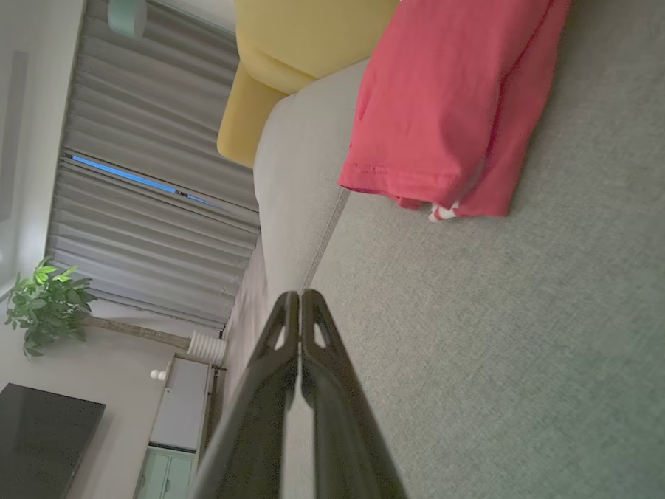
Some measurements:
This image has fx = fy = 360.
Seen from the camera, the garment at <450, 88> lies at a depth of 0.2 m.
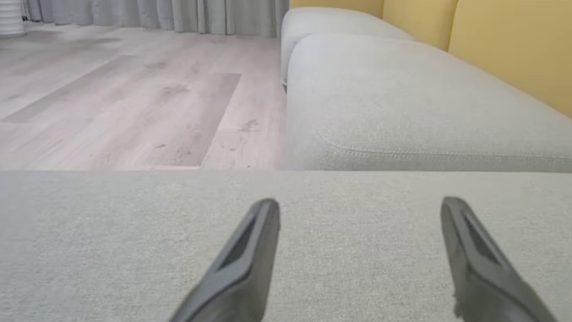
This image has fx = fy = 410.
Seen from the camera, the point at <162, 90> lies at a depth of 2.0 m.
